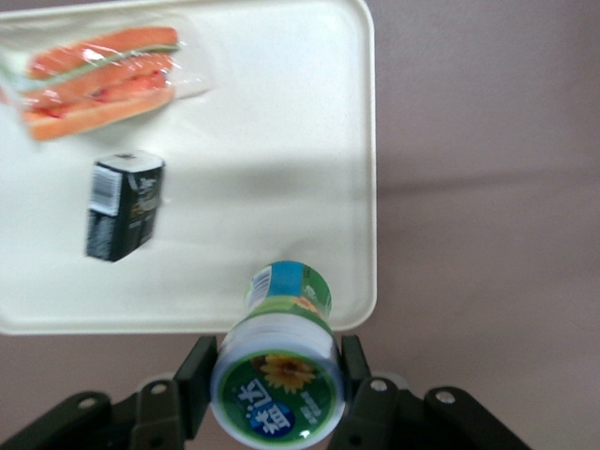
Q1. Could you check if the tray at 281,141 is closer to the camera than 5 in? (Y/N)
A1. N

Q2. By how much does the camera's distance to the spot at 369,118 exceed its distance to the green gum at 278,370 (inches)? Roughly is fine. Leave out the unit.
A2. 5

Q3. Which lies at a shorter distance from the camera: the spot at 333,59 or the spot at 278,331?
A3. spot at 278,331

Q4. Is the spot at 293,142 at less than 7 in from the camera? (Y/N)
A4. N

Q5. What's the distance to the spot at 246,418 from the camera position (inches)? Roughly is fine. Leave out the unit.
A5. 6

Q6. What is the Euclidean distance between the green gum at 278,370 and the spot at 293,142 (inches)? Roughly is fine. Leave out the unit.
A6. 7

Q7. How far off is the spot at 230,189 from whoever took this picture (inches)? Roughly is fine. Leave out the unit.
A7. 12

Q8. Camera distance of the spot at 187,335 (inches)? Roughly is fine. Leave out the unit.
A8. 14

